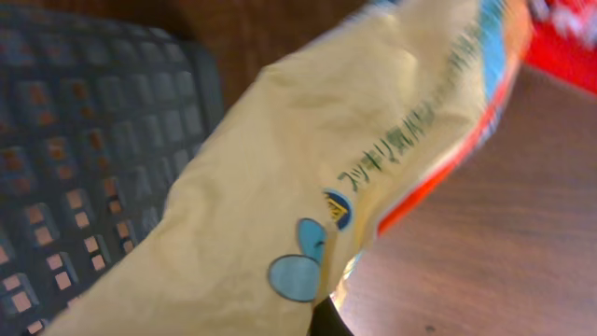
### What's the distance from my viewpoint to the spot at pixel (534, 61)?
I'd say 17.5 cm.

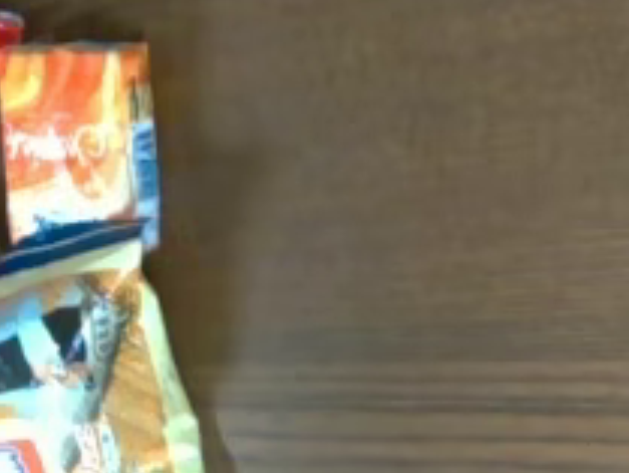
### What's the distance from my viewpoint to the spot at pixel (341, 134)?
I'd say 33.1 cm.

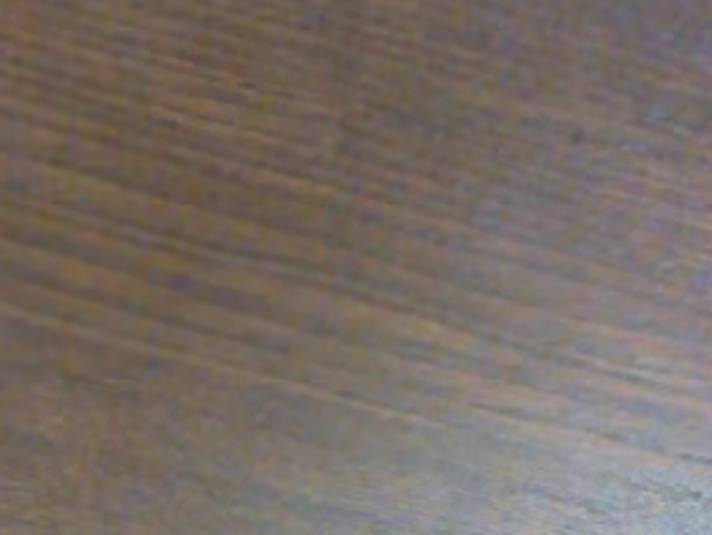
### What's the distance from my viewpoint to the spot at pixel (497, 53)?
I'd say 19.3 cm.

